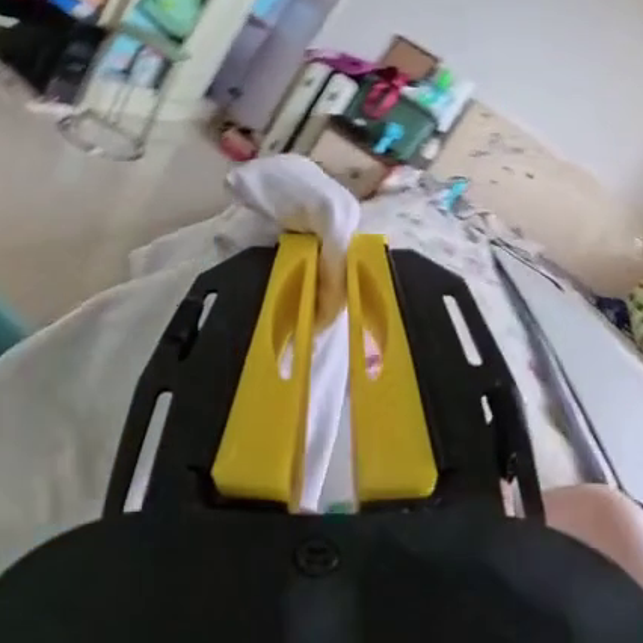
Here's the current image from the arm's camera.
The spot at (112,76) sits 2.5 m from the camera.
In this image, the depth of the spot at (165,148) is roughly 2.7 m.
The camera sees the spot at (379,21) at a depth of 3.1 m.
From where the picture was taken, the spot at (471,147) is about 3.2 m away.
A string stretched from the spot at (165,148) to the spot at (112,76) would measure 0.7 m.
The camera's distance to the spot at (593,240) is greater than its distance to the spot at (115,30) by 1.1 m.
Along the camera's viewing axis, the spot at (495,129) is 3.2 m out.
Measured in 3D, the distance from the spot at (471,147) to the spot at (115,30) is 2.9 m.
